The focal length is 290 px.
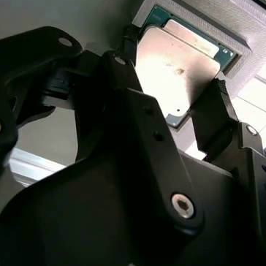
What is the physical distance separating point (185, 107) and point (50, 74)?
0.077m

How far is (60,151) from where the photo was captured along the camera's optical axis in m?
0.200

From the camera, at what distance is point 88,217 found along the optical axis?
6.6 cm

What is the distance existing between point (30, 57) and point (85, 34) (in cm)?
6.1

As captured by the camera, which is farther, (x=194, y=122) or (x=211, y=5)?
(x=194, y=122)

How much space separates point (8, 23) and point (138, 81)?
81 millimetres

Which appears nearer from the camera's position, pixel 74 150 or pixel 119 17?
pixel 119 17

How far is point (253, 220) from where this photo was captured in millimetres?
78

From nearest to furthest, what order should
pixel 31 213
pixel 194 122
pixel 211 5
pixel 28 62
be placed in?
pixel 31 213 < pixel 28 62 < pixel 211 5 < pixel 194 122

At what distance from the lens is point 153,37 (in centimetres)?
12.9

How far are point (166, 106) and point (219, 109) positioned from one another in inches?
1.14

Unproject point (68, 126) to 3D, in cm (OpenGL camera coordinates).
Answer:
(-4.0, 0.4, -18.4)

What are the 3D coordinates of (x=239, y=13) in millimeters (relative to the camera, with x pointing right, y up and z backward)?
(51, 58, -134)

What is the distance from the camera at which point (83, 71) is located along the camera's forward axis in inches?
4.29

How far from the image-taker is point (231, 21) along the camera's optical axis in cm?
13.7

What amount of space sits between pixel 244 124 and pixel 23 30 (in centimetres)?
11.6

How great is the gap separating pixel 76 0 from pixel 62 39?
0.039m

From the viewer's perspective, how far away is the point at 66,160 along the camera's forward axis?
0.672 ft

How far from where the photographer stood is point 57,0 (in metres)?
0.135

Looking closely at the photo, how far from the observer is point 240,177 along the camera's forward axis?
97mm

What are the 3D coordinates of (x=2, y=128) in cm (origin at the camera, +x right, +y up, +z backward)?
(-3.0, 0.1, -6.9)

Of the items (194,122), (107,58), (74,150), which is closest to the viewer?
(107,58)

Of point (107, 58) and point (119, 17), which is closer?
point (107, 58)
